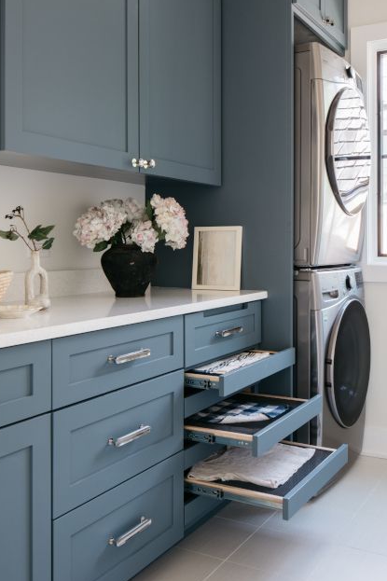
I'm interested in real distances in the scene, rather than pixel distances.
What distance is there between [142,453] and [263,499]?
0.40 m

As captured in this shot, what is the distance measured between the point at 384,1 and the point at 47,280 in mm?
2236

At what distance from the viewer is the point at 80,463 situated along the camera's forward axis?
5.37 ft

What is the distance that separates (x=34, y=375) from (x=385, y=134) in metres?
2.33

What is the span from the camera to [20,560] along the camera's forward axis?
1.48 m

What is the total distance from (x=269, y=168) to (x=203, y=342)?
0.84 m

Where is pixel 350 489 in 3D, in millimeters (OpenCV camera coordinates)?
(673, 848, 2674)

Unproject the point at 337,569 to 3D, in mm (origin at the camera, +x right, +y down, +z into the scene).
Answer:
(468, 901, 2045)

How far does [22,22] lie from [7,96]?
8.7 inches

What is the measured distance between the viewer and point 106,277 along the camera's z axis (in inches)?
94.7

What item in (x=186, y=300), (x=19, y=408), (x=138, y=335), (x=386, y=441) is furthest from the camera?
(x=386, y=441)

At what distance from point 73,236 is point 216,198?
657 mm

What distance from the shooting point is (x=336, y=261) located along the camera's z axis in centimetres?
271

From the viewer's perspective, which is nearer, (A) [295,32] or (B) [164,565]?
(B) [164,565]

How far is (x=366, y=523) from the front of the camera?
235cm

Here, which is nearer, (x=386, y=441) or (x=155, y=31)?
(x=155, y=31)

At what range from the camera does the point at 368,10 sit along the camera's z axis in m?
3.01

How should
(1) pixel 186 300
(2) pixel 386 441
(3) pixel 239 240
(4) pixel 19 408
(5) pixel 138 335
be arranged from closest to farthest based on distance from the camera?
(4) pixel 19 408
(5) pixel 138 335
(1) pixel 186 300
(3) pixel 239 240
(2) pixel 386 441

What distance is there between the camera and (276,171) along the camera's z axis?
99.1 inches

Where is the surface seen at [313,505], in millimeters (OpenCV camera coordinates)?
(482, 857, 2503)

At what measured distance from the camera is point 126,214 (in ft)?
7.54

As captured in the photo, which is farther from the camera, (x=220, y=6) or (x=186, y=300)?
(x=220, y=6)

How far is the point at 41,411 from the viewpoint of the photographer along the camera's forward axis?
1.50m
